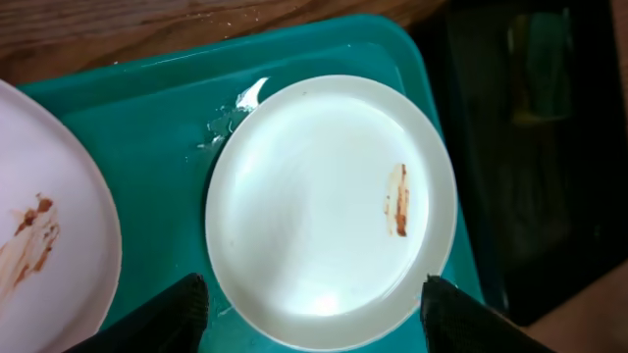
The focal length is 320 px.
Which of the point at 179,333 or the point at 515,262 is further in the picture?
the point at 515,262

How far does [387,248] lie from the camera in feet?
0.817

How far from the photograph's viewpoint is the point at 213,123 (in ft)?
0.663

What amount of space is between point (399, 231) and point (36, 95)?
0.243 metres

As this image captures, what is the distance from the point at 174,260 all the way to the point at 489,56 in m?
0.300

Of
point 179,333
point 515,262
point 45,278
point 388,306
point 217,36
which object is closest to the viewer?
point 179,333

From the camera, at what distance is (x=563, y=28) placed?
0.920ft

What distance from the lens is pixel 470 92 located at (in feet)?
0.897

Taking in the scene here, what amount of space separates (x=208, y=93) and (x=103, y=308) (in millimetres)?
135

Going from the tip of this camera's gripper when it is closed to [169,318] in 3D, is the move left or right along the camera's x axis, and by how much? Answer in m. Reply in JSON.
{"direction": "left", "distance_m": 0.033}

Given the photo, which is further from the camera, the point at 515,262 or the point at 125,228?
the point at 515,262

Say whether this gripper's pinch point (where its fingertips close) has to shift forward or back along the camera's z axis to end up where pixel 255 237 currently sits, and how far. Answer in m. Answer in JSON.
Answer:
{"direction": "forward", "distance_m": 0.116}

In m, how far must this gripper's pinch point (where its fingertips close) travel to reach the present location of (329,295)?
0.149

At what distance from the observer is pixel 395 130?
0.787 feet

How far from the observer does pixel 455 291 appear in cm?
8.1

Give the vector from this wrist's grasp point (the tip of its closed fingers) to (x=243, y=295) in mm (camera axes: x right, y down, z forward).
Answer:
(-45, 41, 107)

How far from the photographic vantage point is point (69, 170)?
0.545 ft

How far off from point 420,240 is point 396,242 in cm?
2.1

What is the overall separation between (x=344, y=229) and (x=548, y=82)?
0.221 m

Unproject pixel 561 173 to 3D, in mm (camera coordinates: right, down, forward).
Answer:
(251, -5, 322)

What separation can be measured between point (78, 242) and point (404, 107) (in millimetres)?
218

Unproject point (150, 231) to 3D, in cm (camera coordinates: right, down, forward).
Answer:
(-10.0, 3.3, 19.2)

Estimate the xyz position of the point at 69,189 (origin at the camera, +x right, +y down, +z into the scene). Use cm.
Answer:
(-13.1, 0.6, 16.8)

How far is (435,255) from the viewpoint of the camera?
252 millimetres

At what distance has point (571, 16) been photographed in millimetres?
294

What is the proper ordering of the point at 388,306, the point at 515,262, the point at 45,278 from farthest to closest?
the point at 515,262 > the point at 388,306 > the point at 45,278

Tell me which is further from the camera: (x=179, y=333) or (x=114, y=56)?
(x=114, y=56)
